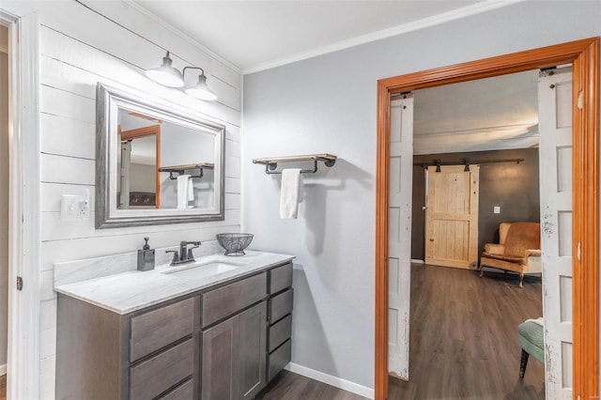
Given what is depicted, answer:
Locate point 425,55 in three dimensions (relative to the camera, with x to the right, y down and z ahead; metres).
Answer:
(0.81, -0.93, 1.81)

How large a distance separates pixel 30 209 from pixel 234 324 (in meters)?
1.13

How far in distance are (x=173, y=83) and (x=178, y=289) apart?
1.21m

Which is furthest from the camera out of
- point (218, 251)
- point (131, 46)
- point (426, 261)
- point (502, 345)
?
point (426, 261)

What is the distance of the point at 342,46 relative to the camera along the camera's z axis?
2.05m

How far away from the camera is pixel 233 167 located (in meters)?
2.42

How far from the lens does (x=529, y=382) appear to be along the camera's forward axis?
2.11 metres

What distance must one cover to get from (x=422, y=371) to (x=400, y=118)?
1.98 m

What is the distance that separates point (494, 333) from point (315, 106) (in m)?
2.87

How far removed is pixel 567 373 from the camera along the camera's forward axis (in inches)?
62.5

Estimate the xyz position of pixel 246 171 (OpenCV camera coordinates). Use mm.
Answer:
(-474, -252, 2475)

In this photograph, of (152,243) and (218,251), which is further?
(218,251)

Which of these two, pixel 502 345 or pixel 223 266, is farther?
pixel 502 345

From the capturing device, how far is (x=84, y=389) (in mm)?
1233

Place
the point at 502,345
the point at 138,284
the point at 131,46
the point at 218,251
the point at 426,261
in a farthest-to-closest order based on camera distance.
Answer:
the point at 426,261
the point at 502,345
the point at 218,251
the point at 131,46
the point at 138,284

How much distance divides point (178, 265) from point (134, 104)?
101cm

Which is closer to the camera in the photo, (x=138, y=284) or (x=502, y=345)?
(x=138, y=284)

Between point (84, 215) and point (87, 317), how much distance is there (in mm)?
523

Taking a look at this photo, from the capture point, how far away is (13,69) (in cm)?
127

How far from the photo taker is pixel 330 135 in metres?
2.12

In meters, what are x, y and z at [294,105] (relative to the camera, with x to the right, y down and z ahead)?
(-0.05, -0.76, 2.26)

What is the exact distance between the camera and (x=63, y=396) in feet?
4.36

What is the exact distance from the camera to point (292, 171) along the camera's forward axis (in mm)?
2078
